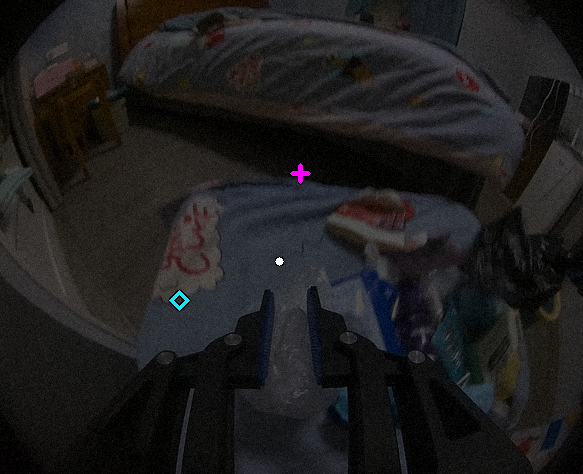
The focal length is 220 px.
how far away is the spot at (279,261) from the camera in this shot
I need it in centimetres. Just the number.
24.8

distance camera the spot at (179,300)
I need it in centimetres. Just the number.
20.1

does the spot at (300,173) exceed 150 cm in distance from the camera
No

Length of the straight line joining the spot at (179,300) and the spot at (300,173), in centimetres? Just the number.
62.1

